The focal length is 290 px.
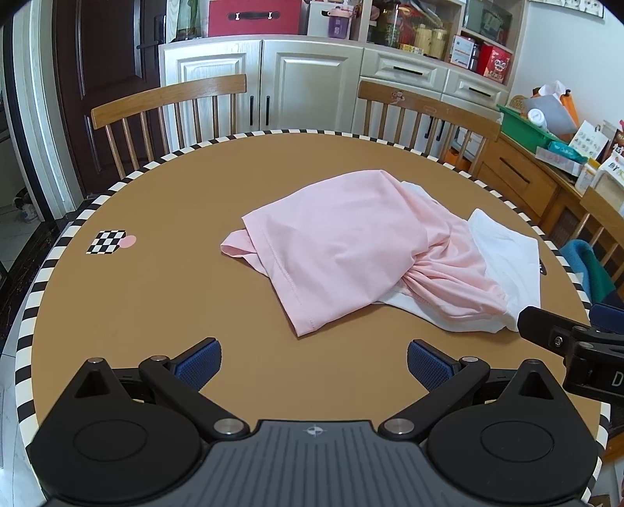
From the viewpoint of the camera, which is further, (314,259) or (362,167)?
(362,167)

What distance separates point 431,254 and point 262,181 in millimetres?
298

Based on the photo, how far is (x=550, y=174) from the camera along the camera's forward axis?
660 mm

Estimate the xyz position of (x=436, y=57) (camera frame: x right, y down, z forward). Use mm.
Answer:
(573, -1016, 1001)

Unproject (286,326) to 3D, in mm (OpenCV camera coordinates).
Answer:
(-29, 54, 284)

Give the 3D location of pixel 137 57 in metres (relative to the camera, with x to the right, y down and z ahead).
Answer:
(-0.980, -1.182, 1.030)

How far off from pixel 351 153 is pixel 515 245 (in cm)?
38.1

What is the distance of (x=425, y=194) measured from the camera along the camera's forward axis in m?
0.480

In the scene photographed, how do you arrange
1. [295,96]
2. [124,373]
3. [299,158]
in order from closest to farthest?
[124,373]
[299,158]
[295,96]

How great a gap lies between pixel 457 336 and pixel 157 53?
179.3 cm

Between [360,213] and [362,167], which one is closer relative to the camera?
[360,213]

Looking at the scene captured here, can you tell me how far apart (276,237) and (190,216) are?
149mm

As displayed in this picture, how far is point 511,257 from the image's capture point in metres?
0.399

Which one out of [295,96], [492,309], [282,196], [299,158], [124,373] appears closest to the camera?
[124,373]

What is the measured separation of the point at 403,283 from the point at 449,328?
2.93 inches

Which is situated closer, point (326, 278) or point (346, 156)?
point (326, 278)

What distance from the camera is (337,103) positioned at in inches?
42.56

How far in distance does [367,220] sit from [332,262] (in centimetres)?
7.2

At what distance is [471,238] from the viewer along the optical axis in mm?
393

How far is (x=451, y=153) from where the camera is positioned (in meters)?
1.151

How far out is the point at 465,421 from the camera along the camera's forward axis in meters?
0.057

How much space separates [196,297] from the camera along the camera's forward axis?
0.962 ft

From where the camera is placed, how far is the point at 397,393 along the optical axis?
245mm
